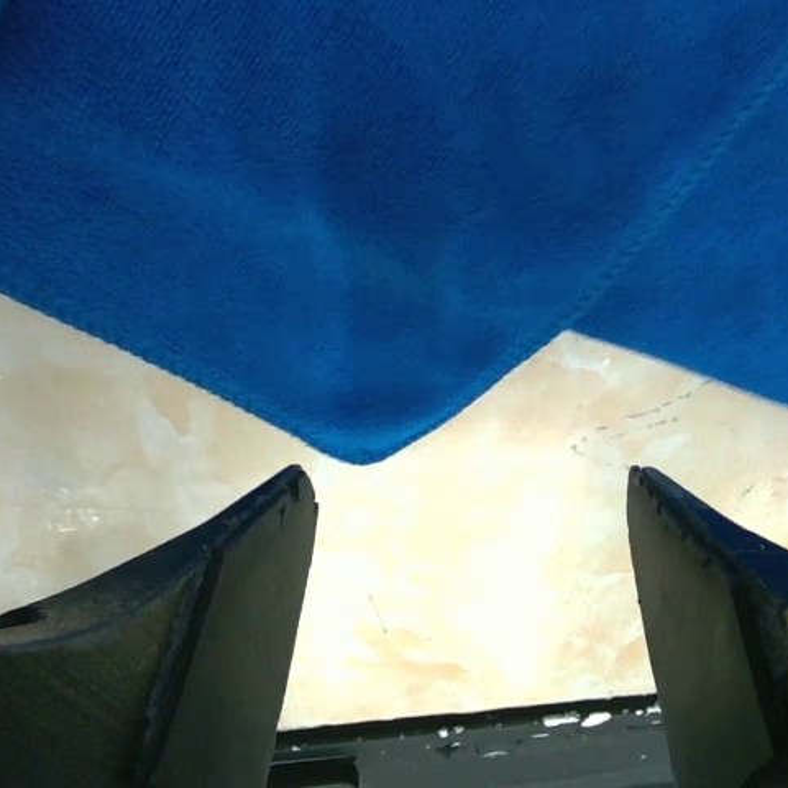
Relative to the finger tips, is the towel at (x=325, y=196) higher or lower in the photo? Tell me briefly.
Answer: The towel at (x=325, y=196) is higher in the photo.
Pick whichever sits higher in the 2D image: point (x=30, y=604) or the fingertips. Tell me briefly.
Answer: The fingertips are higher in the 2D image.
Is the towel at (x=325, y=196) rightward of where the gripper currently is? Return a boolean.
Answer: false
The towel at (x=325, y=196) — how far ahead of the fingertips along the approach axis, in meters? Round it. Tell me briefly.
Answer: 0.06 m more.
